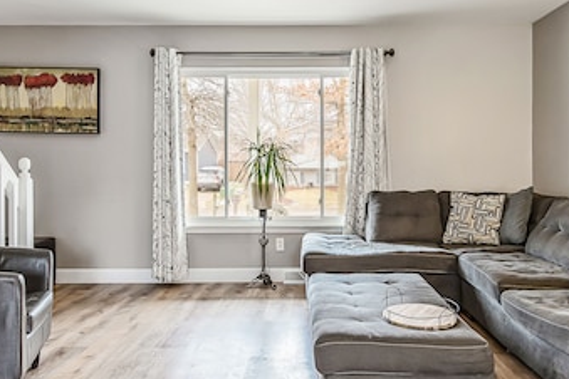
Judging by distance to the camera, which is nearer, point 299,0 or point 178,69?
point 299,0

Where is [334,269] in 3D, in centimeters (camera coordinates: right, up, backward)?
(38, -60, -448)

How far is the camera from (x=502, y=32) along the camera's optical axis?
5.58 metres

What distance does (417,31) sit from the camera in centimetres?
563

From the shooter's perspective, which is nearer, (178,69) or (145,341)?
(145,341)

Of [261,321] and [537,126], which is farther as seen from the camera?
[537,126]

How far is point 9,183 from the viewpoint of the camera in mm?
4549

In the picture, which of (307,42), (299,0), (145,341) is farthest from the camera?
(307,42)

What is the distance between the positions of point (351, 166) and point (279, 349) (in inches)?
88.4

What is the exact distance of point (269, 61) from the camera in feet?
19.0

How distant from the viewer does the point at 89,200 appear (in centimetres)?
598

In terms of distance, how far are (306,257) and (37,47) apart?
3.41 metres

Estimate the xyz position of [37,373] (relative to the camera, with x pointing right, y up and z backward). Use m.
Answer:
(-1.34, -1.01, -3.49)

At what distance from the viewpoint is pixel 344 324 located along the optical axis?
2.77 meters

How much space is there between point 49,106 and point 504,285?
4.51 meters

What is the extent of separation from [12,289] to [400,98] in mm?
3864

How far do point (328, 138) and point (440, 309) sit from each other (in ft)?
10.6

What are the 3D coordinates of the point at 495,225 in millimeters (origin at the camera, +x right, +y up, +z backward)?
(1779, -304, -4888)

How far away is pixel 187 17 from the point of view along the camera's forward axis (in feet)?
18.1

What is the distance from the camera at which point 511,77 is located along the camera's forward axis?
5.58 m

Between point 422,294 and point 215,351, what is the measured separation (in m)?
1.33

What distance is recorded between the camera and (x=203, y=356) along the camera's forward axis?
12.1ft

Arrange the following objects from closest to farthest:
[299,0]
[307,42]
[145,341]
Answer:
[145,341], [299,0], [307,42]
